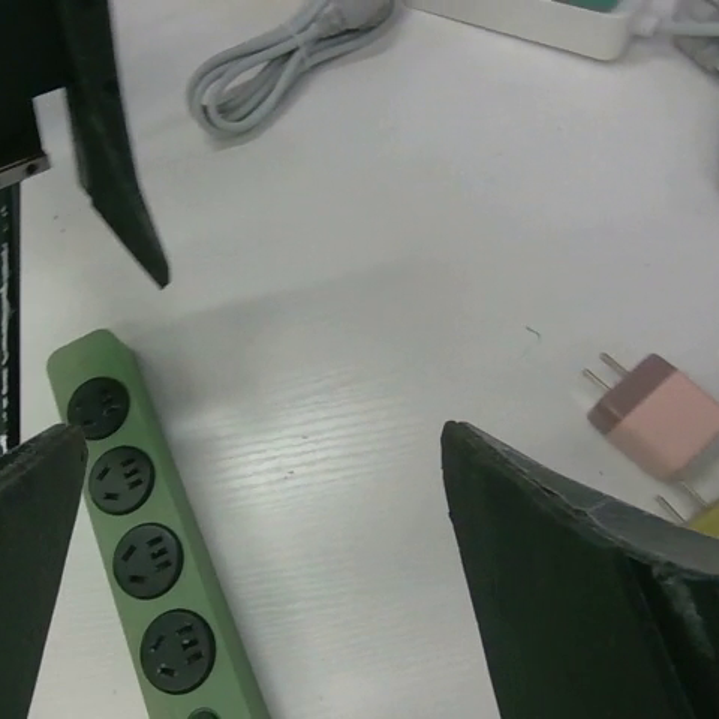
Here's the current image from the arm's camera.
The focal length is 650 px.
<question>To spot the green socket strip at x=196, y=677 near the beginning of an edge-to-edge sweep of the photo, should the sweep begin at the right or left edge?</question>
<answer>left</answer>
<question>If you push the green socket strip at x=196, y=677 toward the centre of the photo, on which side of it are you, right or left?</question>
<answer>left</answer>
